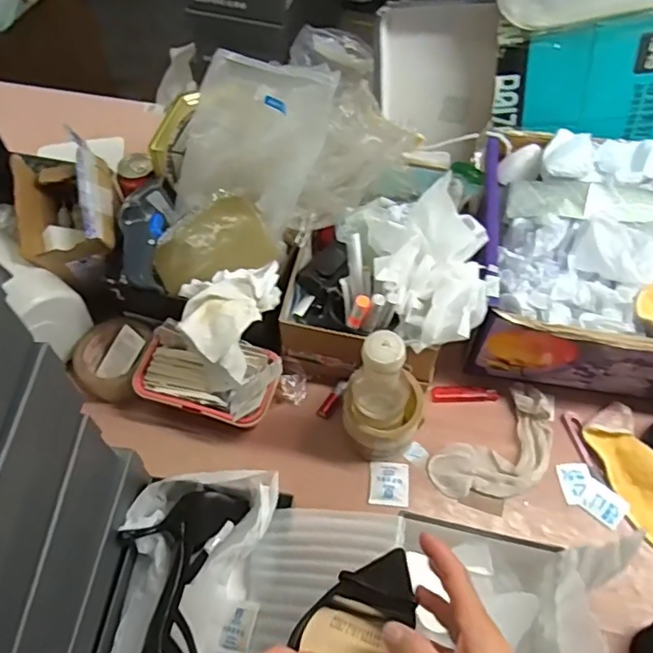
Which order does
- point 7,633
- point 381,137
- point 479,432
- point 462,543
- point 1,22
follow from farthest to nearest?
1. point 1,22
2. point 479,432
3. point 381,137
4. point 462,543
5. point 7,633

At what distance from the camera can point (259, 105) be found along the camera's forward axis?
642 mm

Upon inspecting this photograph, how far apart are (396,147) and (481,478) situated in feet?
1.278

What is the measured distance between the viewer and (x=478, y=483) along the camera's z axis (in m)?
0.655

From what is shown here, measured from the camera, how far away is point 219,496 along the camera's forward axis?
2.045 feet

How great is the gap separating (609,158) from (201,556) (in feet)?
2.183

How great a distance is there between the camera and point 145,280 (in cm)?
64.1

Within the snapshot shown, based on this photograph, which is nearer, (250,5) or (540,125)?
(540,125)

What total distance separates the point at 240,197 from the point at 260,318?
16.0 cm

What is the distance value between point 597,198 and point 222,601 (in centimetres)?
62.0

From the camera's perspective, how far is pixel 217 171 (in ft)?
2.294

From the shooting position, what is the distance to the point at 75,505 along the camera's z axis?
1.608 ft

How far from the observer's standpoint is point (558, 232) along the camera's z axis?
680mm

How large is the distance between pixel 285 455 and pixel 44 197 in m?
0.468

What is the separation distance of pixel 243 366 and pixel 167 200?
23.9cm

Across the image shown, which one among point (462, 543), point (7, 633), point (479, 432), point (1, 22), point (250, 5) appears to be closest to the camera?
point (7, 633)

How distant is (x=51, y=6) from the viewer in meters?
1.832

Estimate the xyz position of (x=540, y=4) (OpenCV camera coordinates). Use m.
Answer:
(0.244, -0.369, 0.647)

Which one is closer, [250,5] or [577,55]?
[577,55]

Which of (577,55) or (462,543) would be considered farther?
(577,55)

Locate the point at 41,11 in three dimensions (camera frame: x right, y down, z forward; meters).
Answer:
(-0.917, -1.016, 1.789)

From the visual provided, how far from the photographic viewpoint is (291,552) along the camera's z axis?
0.588 m

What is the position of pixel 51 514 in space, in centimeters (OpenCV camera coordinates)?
(-21.9, 15.0, 45.4)
